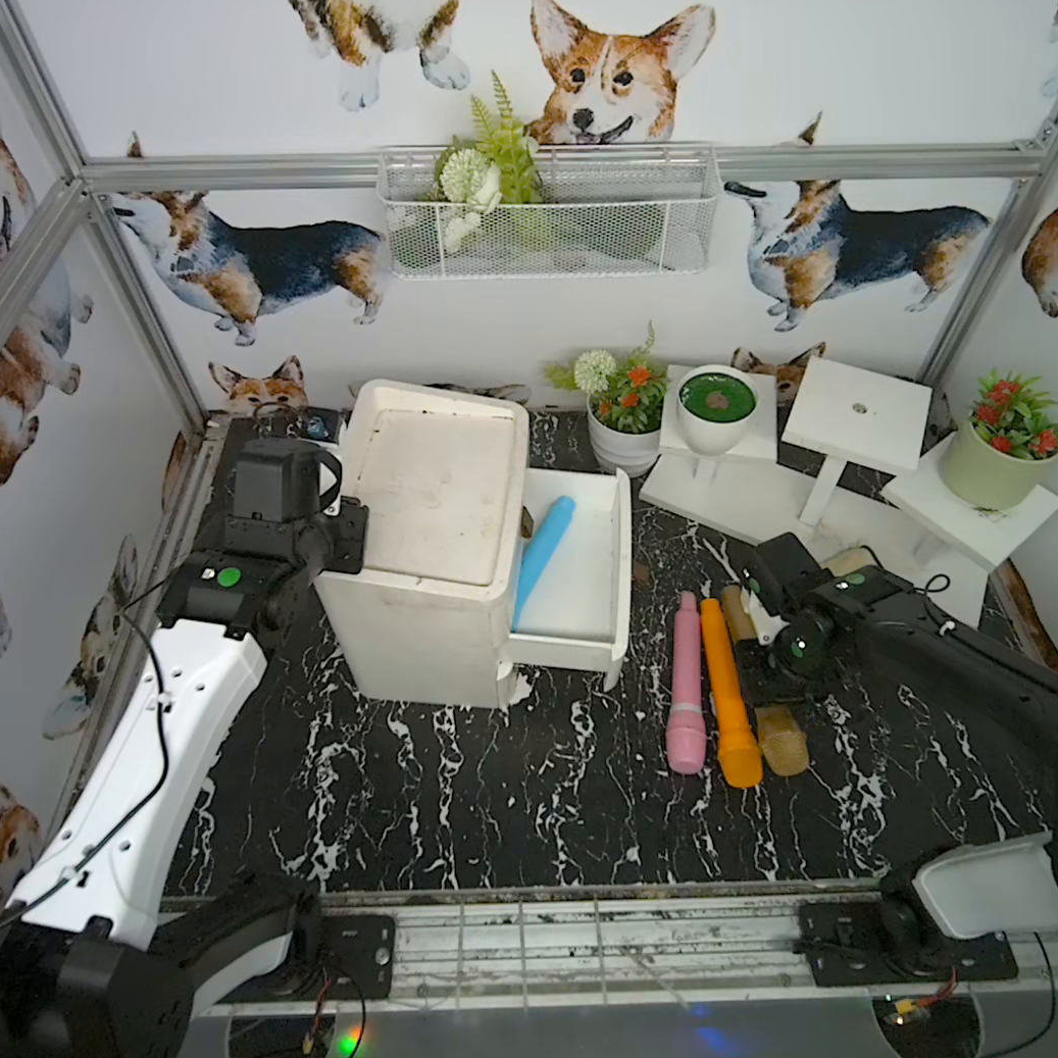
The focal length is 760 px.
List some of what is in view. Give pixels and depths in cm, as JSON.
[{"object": "green pot red flowers", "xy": [992, 462], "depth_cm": 84.5}, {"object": "green fern with white flower", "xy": [471, 186], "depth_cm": 83.5}, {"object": "white cup green inside", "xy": [715, 405], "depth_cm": 92.5}]
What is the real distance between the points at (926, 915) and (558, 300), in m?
0.841
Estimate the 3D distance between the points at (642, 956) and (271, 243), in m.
0.968
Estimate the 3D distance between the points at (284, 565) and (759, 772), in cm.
57.2
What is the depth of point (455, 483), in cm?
83.8
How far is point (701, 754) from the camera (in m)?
0.859
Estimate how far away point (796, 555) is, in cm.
73.3
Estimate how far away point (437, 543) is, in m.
0.787
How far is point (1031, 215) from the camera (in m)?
0.994
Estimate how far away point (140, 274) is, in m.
1.055
